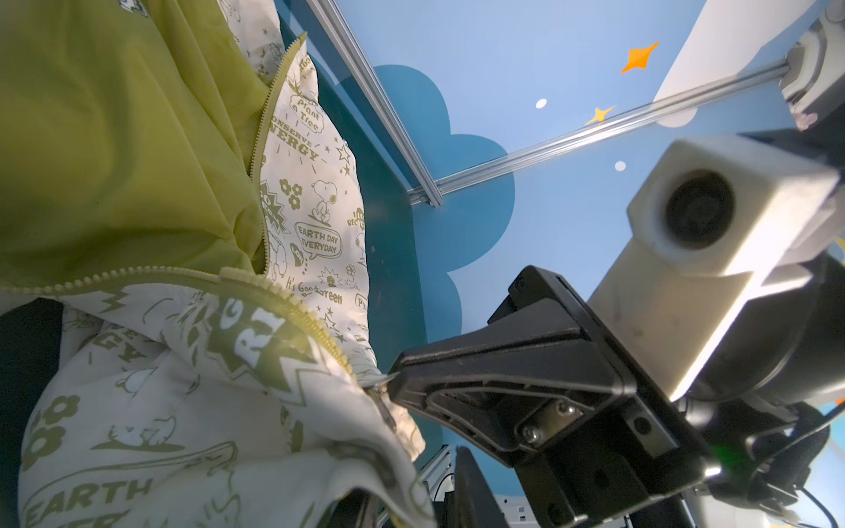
[request] how far to strafe and how far to raise or lower to aim at the zipper near [295, 46]
[reply] Left by 126 millimeters and up by 167 millimeters
[request] What forward advance puts the fingertips level with the zipper near [295, 46]?
[reply] Roughly 339 millimeters
